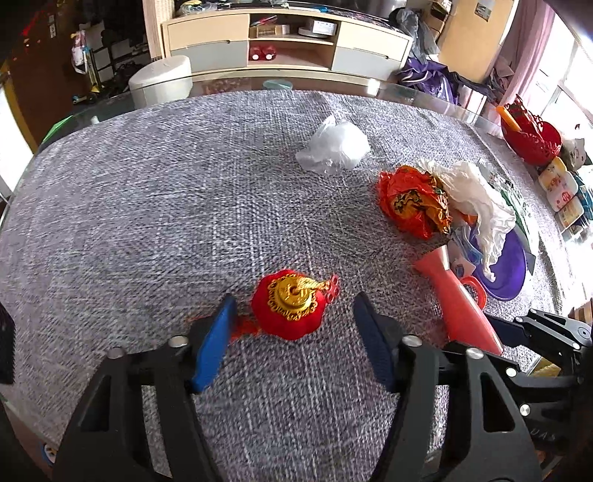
Query: Can you tell if the spot at (288,215) is more than 90 millimeters away from the camera?
Result: Yes
Query: Depth-wise, which is further back, the grey cloth near (148,208) or the spot at (387,76)?
Result: The spot at (387,76)
Query: How far back from the lens is the spot at (137,135)? (Unit: mm)
Result: 193 millimeters
Query: Between the red-and-gold ornament near (289,310) and the grey cloth near (148,208), what's the distance? (Unit: mm)
Result: 135 millimeters
Query: How far into the scene is the red-and-gold ornament near (289,310), counting from the camera? (Unit: mm)
Result: 99 millimeters
Query: Which one is less deep in the scene, the spot at (282,43) or the spot at (421,267)?
Result: The spot at (421,267)
Query: Give the depth of the spot at (212,252) relative to the camera. (Unit: mm)
Result: 139 millimeters
